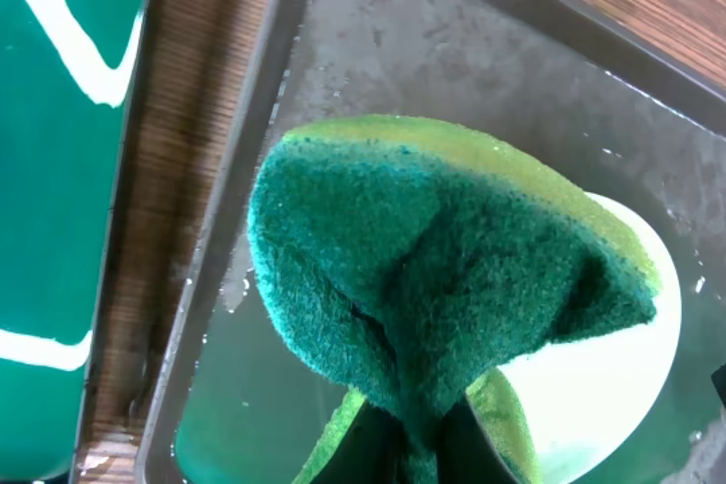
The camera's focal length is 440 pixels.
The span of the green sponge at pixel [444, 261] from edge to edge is 5.7 centimeters.
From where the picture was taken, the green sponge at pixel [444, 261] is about 7.1 centimeters away.
